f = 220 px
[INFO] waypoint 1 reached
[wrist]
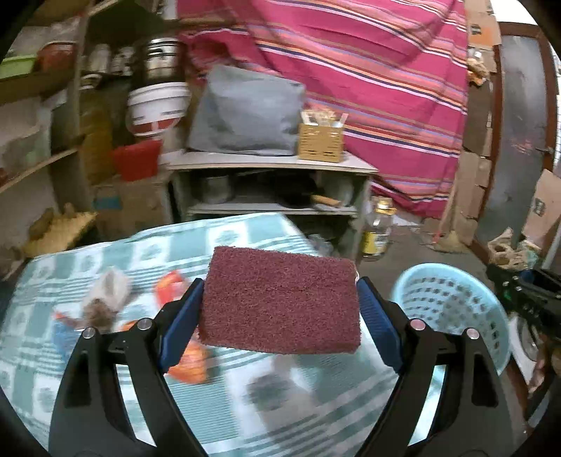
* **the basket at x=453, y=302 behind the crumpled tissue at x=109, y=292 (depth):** 7.0cm.
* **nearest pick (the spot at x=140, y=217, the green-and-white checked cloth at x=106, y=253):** The green-and-white checked cloth at x=106, y=253.
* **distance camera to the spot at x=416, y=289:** 33.0cm.
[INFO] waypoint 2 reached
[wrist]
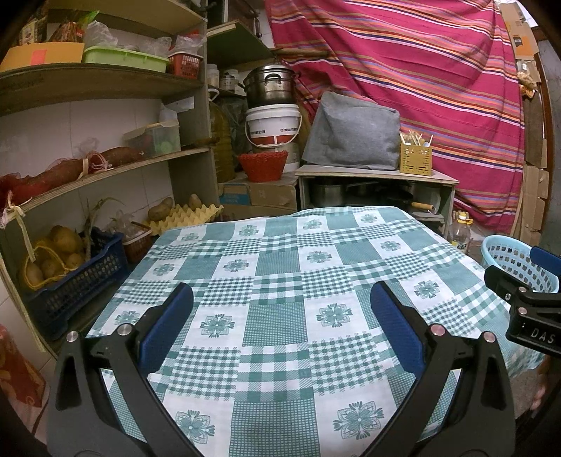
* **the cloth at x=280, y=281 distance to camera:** 34.7cm.
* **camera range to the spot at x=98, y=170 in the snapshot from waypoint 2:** 42.1cm.
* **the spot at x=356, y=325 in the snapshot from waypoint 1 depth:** 9.7cm.
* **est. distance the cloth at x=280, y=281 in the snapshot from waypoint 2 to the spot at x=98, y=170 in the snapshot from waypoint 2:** 55.3cm.
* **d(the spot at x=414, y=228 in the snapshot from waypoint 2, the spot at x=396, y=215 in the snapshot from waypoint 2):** 8.4cm.
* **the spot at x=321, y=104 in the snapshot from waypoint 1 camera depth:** 92.0cm.
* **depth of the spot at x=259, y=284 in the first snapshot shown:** 10.3cm.
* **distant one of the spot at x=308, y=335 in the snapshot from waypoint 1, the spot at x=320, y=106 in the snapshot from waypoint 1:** The spot at x=320, y=106 in the snapshot from waypoint 1.
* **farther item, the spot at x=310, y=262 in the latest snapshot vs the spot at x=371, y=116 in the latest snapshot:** The spot at x=371, y=116 in the latest snapshot.
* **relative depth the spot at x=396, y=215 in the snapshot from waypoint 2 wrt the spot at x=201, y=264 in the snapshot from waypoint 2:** 13.5cm.
